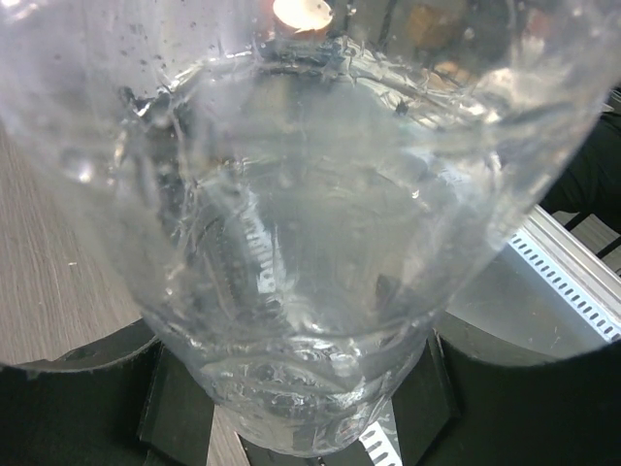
Measured from the camera, the spot at 371,440 is 37.2 cm away.
The camera sees the spot at 562,290 at a depth of 54.0 cm.
Taking depth into account, the spot at 0,242 and the spot at 461,306 are 56.9 cm apart.
The spot at 31,304 and the spot at 371,440 sit about 38.0 cm from each other.
The picture puts the spot at 31,304 at a depth of 40.1 cm.
